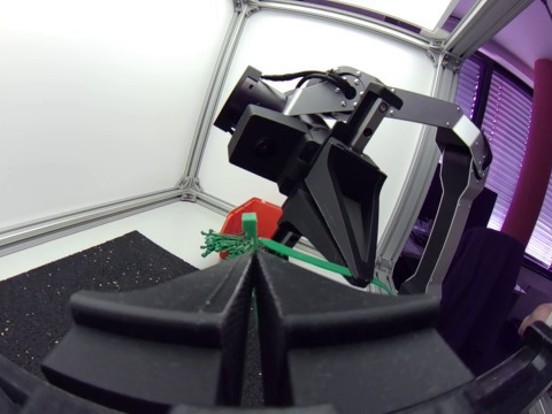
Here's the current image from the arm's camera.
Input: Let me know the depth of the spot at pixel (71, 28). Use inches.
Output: 11.2
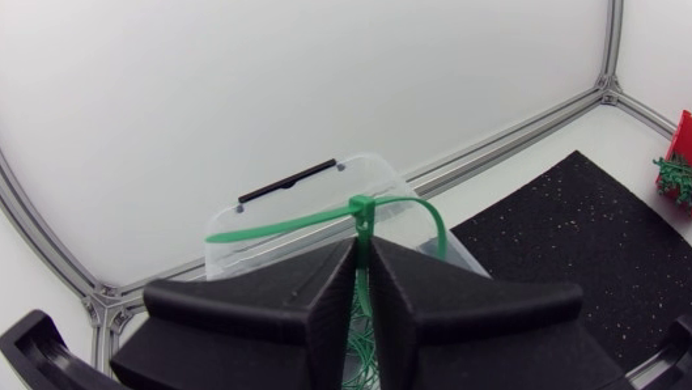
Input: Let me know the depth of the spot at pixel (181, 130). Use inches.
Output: 12.8
